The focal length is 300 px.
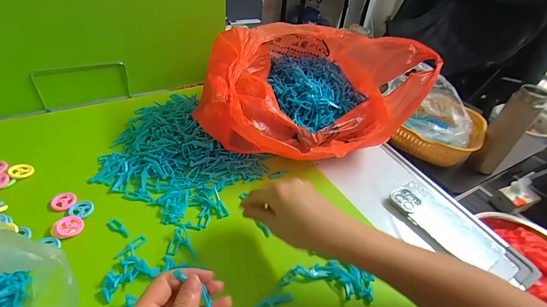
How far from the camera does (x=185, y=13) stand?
747 millimetres

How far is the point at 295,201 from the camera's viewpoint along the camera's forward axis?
1.077ft

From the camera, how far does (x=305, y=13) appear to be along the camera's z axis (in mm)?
1512

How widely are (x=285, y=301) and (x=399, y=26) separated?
1.336 metres

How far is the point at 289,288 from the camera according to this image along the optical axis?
1.201 ft

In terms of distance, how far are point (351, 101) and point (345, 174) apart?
6.53 inches

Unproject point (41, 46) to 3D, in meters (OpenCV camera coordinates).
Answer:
(-0.470, -0.218, 0.605)

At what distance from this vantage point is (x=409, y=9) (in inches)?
64.77

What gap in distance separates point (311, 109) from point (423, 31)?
1231mm

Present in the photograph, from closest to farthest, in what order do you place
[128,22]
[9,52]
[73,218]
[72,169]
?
[73,218]
[72,169]
[9,52]
[128,22]

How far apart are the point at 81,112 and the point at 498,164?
0.902 meters

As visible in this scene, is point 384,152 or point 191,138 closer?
point 191,138

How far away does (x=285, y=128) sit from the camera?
490 mm

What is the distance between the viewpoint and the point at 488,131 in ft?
2.247

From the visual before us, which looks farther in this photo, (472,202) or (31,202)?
(472,202)

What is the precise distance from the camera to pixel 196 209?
43.8cm

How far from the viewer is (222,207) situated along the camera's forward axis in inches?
17.15

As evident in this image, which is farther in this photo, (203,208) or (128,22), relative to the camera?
(128,22)

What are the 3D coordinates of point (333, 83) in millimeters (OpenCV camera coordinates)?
(125, -146, 622)

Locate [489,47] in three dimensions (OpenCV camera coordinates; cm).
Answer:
(94.9, -46.5, 130.8)

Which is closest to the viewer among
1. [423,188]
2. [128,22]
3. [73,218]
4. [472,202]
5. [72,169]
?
[73,218]

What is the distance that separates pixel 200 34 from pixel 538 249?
113.2 cm

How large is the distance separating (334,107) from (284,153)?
17.8 cm
